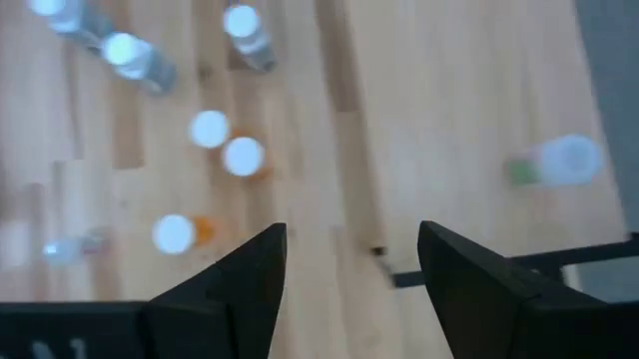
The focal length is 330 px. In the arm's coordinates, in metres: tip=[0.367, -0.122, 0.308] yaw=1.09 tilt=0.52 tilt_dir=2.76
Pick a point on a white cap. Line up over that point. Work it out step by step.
White cap: pixel (243, 158)
Spot straight below the gripper: (346, 235)
Error right in the image ≈ -0.118 m
Error up in the image ≈ 0.087 m
Image right, in the arm's axes = (cos(yaw), sin(yaw)) = (cos(1.09), sin(1.09)) = (0.462, 0.887)
Image up, in the arm's axes = (-sin(yaw), cos(yaw)) = (-0.887, 0.462)
Move = error right × image right + error up × image up = -0.118 × (0.462, 0.887) + 0.087 × (-0.887, 0.462) = (-0.132, -0.064) m
Target = tip + move = (0.367, -0.122) + (-0.132, -0.064) = (0.235, -0.186) m
Length of the move = √((-0.132)² + (-0.064)²) = 0.147 m
Lined up before the move (within 0.02 m)? 0.147 ≥ 0.02, so no
